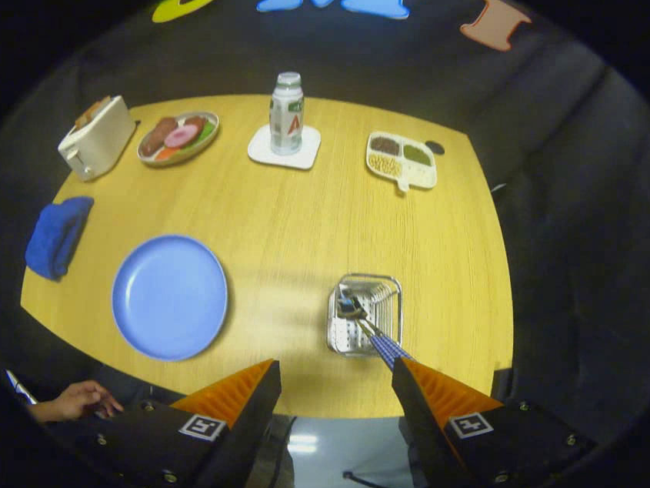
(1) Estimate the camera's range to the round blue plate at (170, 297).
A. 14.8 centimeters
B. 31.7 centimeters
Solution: B
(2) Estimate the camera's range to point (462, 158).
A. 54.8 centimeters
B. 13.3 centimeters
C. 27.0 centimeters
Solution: A
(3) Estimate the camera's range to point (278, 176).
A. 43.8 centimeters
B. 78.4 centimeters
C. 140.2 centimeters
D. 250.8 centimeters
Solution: A
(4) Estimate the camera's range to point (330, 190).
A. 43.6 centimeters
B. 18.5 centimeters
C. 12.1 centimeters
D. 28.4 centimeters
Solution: A
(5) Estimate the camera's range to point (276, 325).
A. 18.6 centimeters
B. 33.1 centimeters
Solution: B
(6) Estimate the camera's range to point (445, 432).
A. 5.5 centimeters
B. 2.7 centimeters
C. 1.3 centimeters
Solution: A
